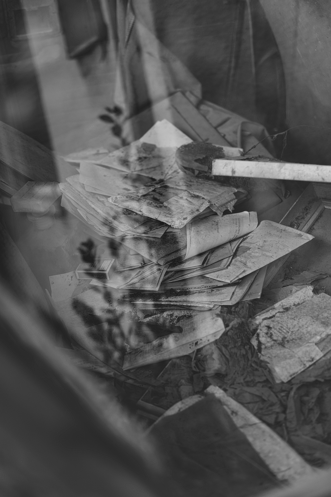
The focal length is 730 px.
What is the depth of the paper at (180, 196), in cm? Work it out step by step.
Endpoints: (109, 200), (236, 189)
Actual size ~ 19.8 cm
Size in pixels = sqrt((236 - 109)**2 + (200 - 189)**2) = 127 px
Depth = focal length * actual size / size in pixels = 730 * 19.8 / 127 = 113.8 cm
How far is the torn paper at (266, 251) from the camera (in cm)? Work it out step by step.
Endpoints: (206, 276), (296, 229)
Actual size ~ 15.0 cm
Size in pixels = sqrt((296 - 206)**2 + (276 - 229)**2) = 102 px
Depth = focal length * actual size / size in pixels = 730 * 15.0 / 102 = 107.4 cm
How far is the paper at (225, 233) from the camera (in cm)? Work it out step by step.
Endpoints: (187, 242), (256, 213)
Actual size ~ 11.1 cm
Size in pixels = sqrt((256 - 187)**2 + (242 - 213)**2) = 75 px
Depth = focal length * actual size / size in pixels = 730 * 11.1 / 75 = 108.0 cm
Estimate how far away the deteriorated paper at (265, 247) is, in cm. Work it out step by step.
Endpoints: (205, 276), (294, 228)
Actual size ~ 14.8 cm
Size in pixels = sqrt((294 - 205)**2 + (276 - 228)**2) = 101 px
Depth = focal length * actual size / size in pixels = 730 * 14.8 / 101 = 107.0 cm
